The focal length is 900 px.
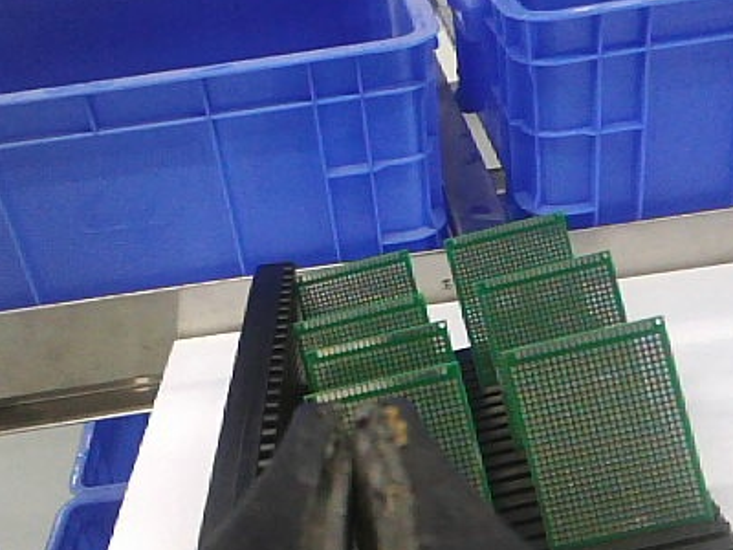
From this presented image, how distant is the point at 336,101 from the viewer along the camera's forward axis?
532 mm

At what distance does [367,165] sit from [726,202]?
0.240 meters

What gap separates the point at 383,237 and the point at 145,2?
36.0 centimetres

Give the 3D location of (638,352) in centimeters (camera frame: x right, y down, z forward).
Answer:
(9.8, 2.8, 32.8)

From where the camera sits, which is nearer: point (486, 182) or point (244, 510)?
point (244, 510)

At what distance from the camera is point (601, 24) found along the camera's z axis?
1.707ft

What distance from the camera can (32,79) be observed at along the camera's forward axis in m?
0.813

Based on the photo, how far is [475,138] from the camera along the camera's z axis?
0.756 metres

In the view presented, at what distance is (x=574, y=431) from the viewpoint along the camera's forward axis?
1.086 ft

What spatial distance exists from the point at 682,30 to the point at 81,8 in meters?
0.516

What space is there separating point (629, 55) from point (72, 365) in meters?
0.411

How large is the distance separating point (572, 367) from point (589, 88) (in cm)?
26.9

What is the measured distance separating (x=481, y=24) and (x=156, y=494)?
384mm

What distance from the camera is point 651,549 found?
0.328 metres

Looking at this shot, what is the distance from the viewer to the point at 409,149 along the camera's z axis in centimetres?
55.8

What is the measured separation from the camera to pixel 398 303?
0.394 meters

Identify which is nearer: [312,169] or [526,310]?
[526,310]

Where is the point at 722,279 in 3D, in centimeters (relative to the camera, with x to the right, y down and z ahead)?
(22.5, 0.3, 57.4)

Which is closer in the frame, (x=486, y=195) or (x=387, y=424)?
(x=387, y=424)

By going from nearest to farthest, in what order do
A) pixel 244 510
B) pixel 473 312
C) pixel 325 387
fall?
pixel 244 510 < pixel 325 387 < pixel 473 312

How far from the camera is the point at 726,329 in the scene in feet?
1.709

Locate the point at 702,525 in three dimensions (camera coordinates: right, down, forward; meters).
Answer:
(0.122, 0.090, 0.332)

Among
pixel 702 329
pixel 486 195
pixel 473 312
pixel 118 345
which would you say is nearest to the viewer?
pixel 473 312
